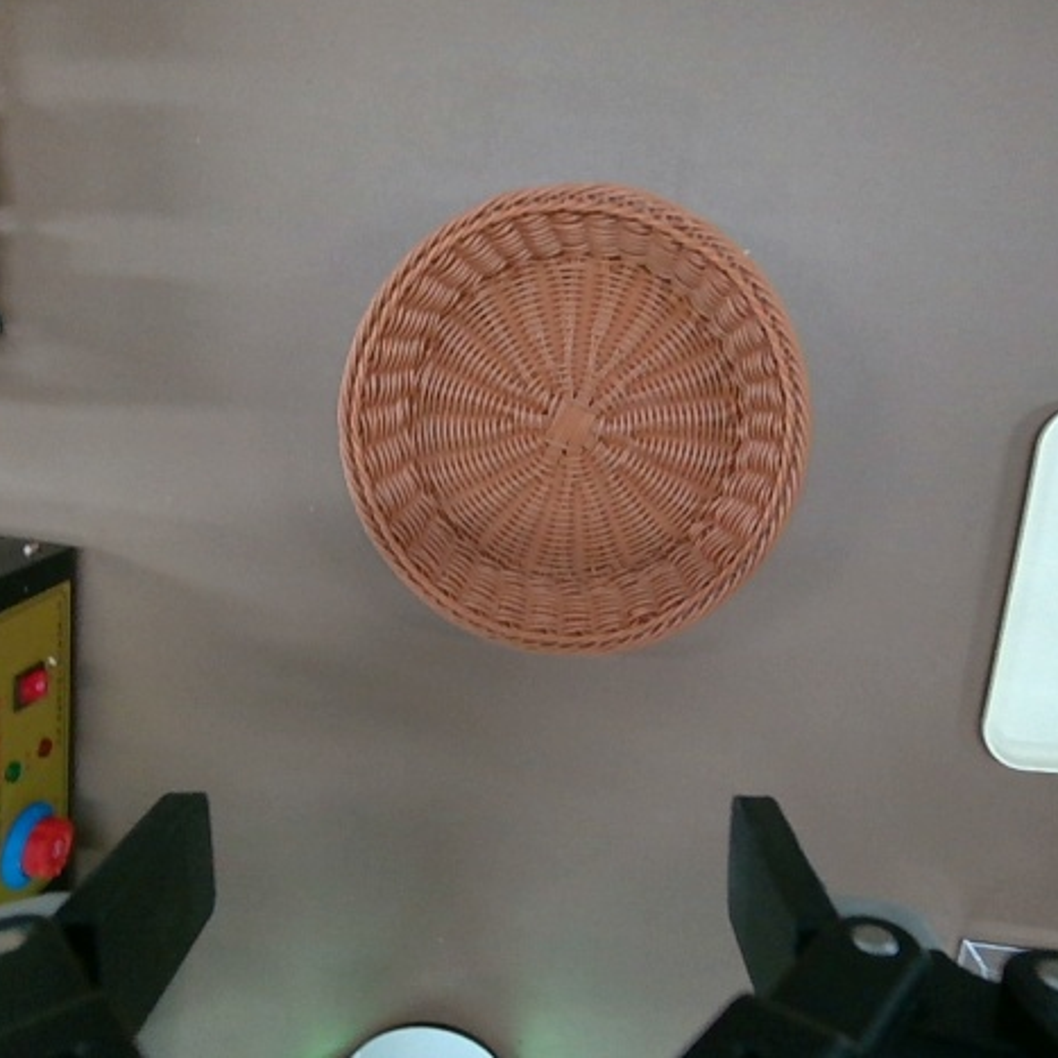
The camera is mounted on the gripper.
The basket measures 290 mm across.
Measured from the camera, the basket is 583 mm away.
